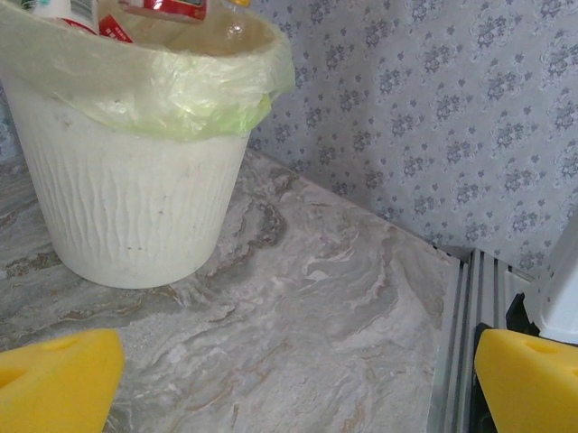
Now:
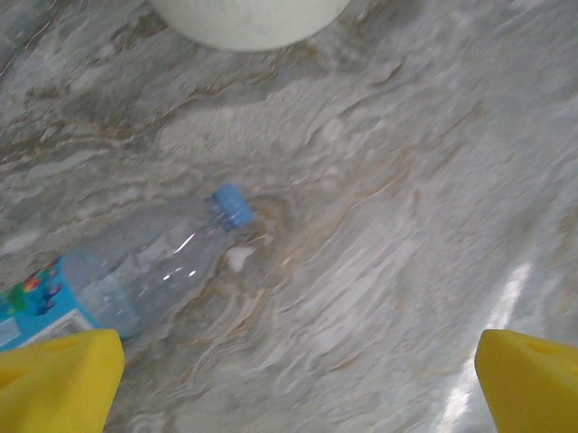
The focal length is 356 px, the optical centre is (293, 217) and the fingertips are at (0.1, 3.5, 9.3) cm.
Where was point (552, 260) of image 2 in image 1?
out of view
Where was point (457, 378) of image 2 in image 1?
out of view
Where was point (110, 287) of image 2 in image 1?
out of view
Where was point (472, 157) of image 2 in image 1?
[279, 379]
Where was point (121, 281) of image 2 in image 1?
out of view
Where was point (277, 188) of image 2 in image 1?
[120, 402]
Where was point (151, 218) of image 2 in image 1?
out of view
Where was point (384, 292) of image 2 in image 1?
out of view
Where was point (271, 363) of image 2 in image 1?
out of view
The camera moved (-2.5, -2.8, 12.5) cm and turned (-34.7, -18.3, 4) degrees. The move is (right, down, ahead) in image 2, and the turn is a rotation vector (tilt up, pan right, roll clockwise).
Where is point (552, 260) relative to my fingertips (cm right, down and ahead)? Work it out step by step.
In image 1: out of view, so can't triangulate
Estimated depth ≈ 27.3 cm
Right of the camera ≈ 20.2 cm
Down from the camera ≈ 3.4 cm
Offset = (right, down, depth) − fingertips = (20.2, 3.4, 27.3) − (0.1, 3.5, 9.3) = (20.1, -0.1, 18.0) cm
Between the fingers? no
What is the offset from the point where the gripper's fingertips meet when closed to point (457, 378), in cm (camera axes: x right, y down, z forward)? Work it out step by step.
In image 1: out of view, so can't triangulate
Estimated depth ≈ 25.3 cm
Right of the camera ≈ 11.8 cm
Down from the camera ≈ 11.6 cm
Offset = (right, down, depth) − fingertips = (11.8, 11.6, 25.3) − (0.1, 3.5, 9.3) = (11.7, 8.1, 16.0) cm
Between the fingers? no
